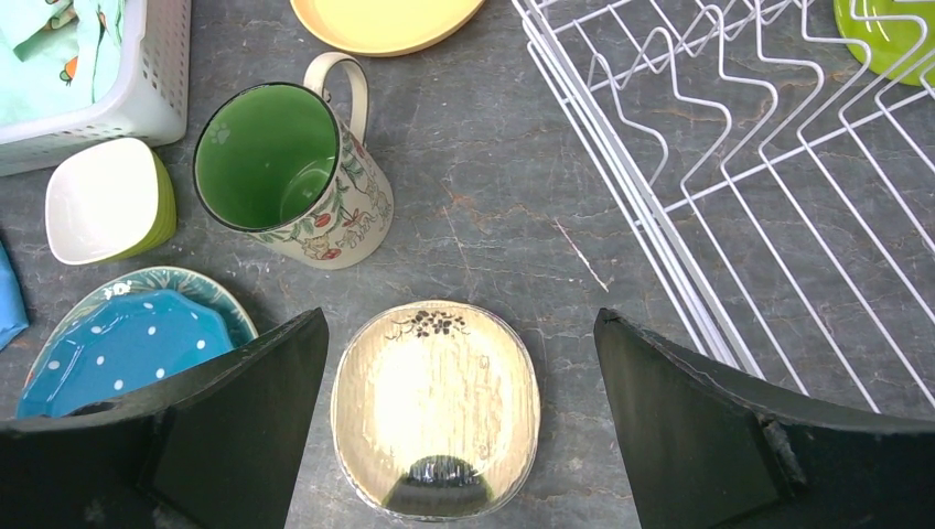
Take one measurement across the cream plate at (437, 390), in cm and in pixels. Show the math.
Real size ≈ 15.0 cm
Edge pixels: (331, 411), (539, 411)
Size in pixels = 539 − 331 = 208 px
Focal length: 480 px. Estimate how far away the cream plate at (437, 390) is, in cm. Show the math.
Depth = focal length × real size ÷ size in pixels = 480 × 15.0 ÷ 208 = 34.6 cm
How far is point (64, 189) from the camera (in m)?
0.402
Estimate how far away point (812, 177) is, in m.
0.344
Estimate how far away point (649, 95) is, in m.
0.378
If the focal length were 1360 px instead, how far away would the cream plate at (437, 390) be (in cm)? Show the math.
Depth = focal length × real size ÷ size in pixels = 1360 × 15.0 ÷ 208 = 98.1 cm
